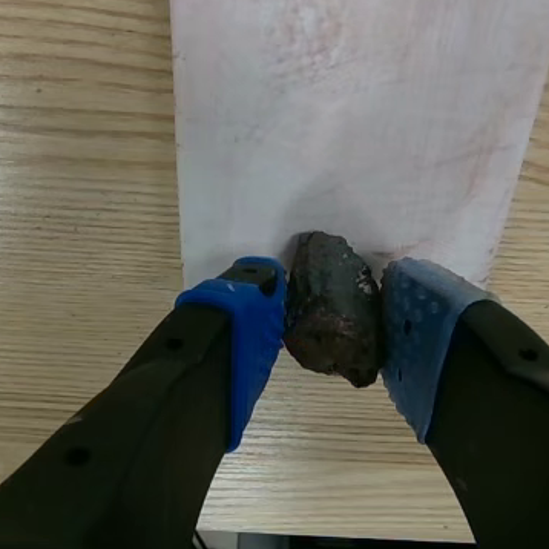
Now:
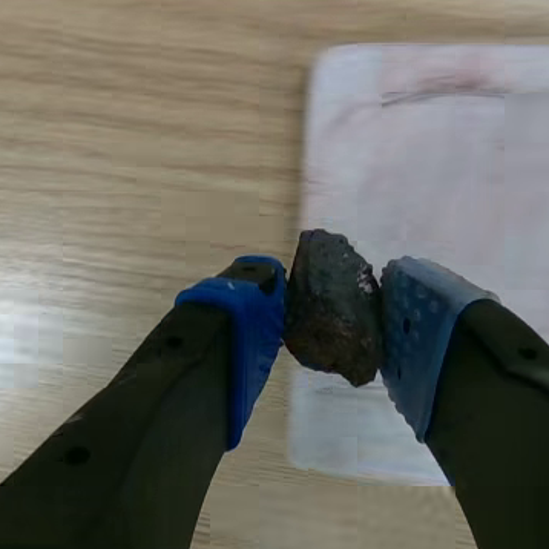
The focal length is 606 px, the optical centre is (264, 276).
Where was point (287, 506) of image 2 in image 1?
hidden
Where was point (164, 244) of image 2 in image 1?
out of view
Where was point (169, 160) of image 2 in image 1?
out of view
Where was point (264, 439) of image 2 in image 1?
[160, 294]
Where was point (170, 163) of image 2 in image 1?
out of view
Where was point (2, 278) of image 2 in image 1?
out of view
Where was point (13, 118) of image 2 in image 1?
out of view
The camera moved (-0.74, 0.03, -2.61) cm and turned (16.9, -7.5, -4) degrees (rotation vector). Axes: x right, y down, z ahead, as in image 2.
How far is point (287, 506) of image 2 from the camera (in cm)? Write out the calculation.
Match in image 1: hidden, so can't triangulate
Depth by eye ≈ 16.3 cm
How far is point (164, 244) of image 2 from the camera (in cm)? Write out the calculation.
Match in image 1: out of view, so can't triangulate
Depth by eye ≈ 14.7 cm
